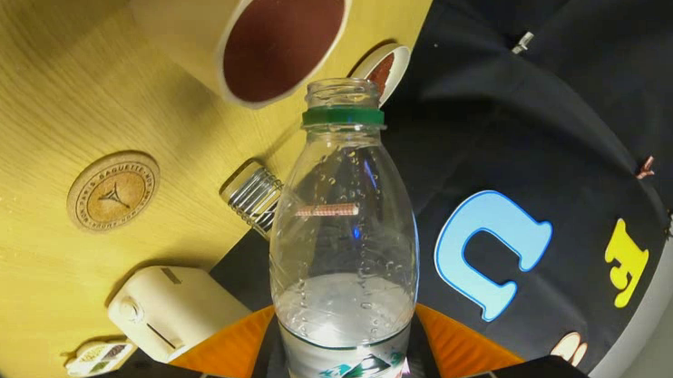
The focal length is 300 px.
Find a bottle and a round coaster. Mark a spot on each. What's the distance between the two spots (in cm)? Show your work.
Bottle: at (345, 245), depth ≈ 9.6 cm
Round coaster: at (113, 190), depth ≈ 19.9 cm
Gap in the image plane ≈ 20.4 cm
Depth gap = 19.9 - 9.6 = 10.3 cm
Straight-line distance = sqrt(gap in the image plane^2 + depth gap^2) = sqrt(20.4^2 + 10.3^2) = 22.9 cm
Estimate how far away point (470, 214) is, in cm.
68.4
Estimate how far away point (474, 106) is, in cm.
79.2
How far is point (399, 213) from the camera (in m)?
0.103
